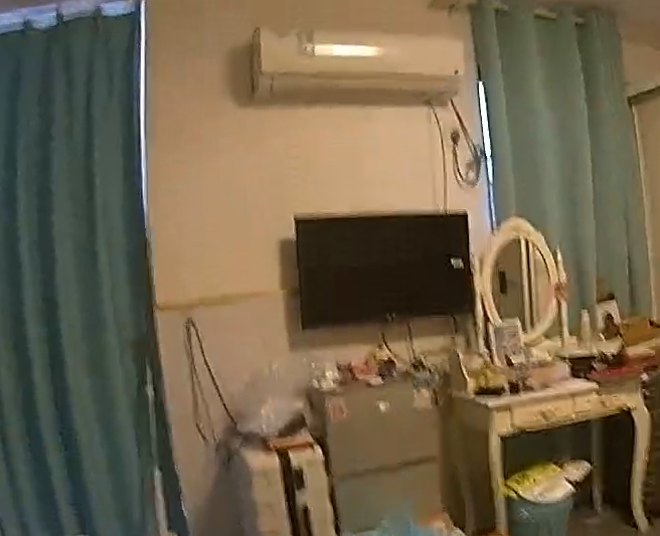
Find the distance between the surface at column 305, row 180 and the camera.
251.4cm.
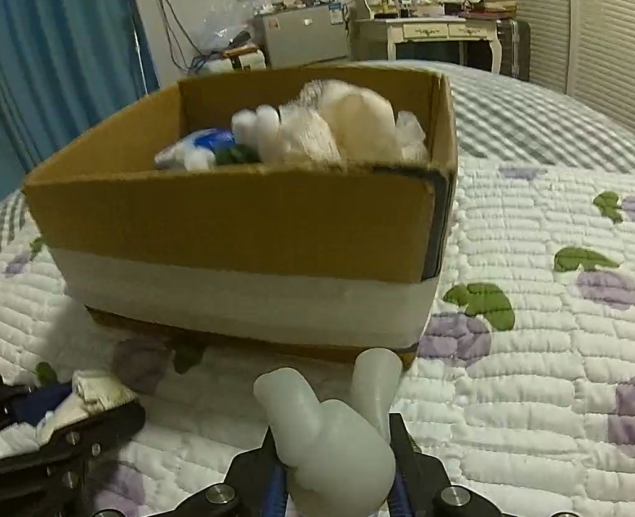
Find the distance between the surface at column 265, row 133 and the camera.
18.0cm.
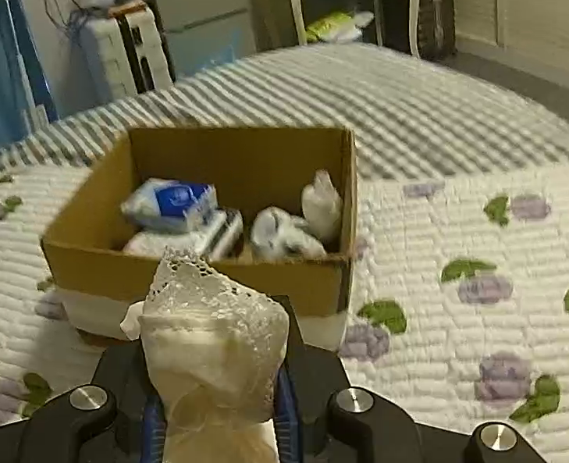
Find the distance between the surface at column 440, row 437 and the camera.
7.4cm.
